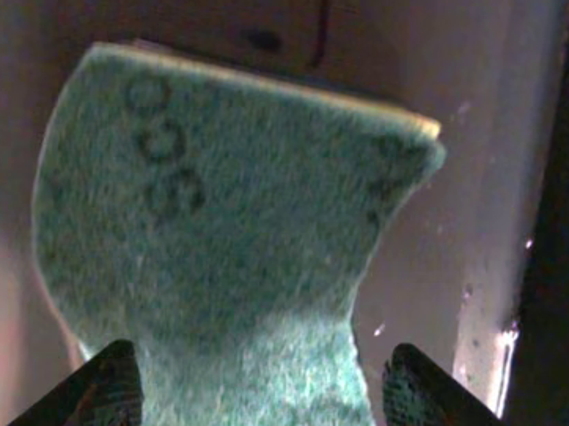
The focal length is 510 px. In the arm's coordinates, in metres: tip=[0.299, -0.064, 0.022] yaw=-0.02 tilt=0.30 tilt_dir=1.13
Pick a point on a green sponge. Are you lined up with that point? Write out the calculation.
Green sponge: pixel (227, 235)
Spot straight below the gripper: (251, 345)
Gap right in the image ≈ -0.005 m
Gap up in the image ≈ 0.024 m
Image right, in the arm's axes = (cos(yaw), sin(yaw)) = (cos(-0.02), sin(-0.02)) = (1.000, -0.020)
Image up, in the arm's axes = (-sin(yaw), cos(yaw)) = (0.020, 1.000)
Move = gap right × image right + gap up × image up = -0.005 × (1.000, -0.020) + 0.024 × (0.020, 1.000) = (-0.005, 0.024) m
Target = tip + move = (0.299, -0.064) + (-0.005, 0.024) = (0.294, -0.040) m
Length of the move = √((-0.005)² + 0.024²) = 0.025 m
Lined up (within 0.02 m)? 0.025 ≥ 0.02, so no
